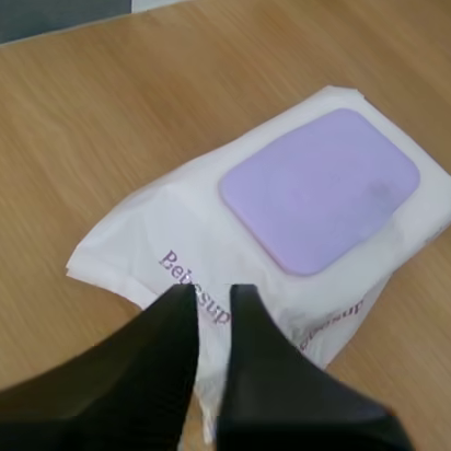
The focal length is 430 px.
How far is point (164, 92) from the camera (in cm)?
33.0
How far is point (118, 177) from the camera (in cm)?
28.5
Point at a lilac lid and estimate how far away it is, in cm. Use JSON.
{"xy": [323, 187], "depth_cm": 22.6}
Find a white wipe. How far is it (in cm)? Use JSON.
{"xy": [172, 232], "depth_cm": 20.9}
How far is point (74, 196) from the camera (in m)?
0.27
